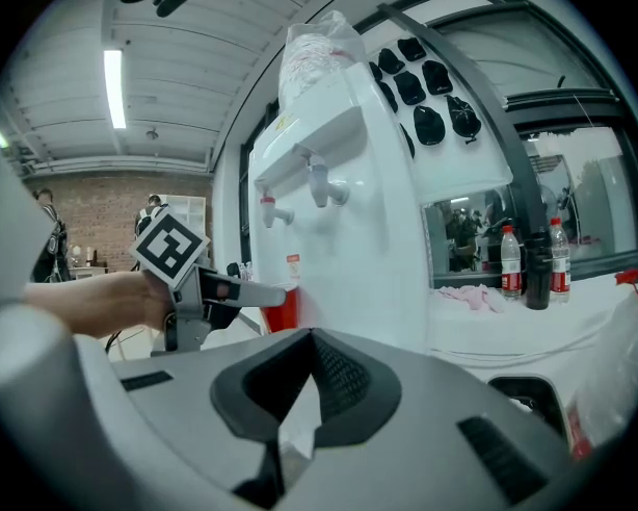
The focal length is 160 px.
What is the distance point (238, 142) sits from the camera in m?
2.087

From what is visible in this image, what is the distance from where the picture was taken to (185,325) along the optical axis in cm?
13.2

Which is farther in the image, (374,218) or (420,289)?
(374,218)

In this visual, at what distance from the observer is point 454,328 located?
12.27 inches

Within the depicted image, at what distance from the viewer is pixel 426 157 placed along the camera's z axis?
596 mm

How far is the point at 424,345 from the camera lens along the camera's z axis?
0.395 ft

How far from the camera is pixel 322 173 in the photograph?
0.165m

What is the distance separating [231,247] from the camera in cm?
202.8

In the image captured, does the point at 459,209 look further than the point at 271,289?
Yes

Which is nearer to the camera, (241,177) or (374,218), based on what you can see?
(374,218)

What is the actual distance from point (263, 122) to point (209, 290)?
2573 millimetres

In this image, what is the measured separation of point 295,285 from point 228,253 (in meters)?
2.119

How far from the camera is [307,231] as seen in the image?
0.812 ft

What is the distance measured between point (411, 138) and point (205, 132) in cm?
312.8

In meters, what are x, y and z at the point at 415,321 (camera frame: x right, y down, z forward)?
(0.088, 0.060, 0.125)

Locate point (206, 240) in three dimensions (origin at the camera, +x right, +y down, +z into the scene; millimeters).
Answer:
(-120, -15, 145)

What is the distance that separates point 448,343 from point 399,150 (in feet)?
1.542
